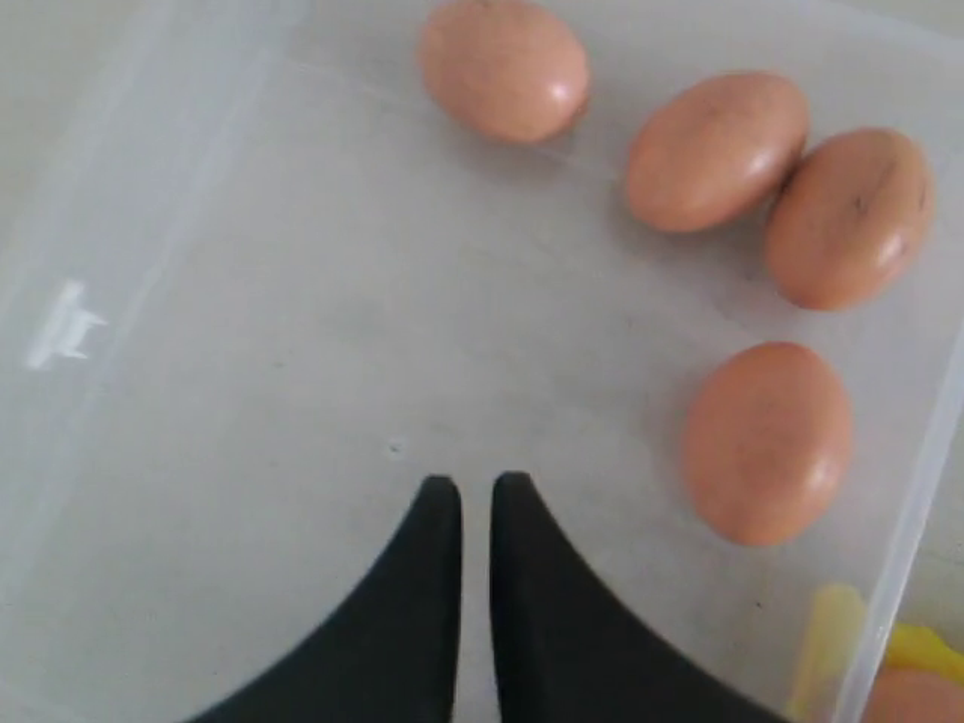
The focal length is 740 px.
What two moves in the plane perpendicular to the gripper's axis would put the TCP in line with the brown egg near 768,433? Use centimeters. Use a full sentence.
The sideways and vertical offset from the gripper's axis to the brown egg near 768,433 is 7.6 cm to the right and 2.0 cm down.

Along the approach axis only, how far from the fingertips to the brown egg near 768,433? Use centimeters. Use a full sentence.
Measured along the approach axis, the fingertips are short of the brown egg near 768,433 by 7.0 cm.

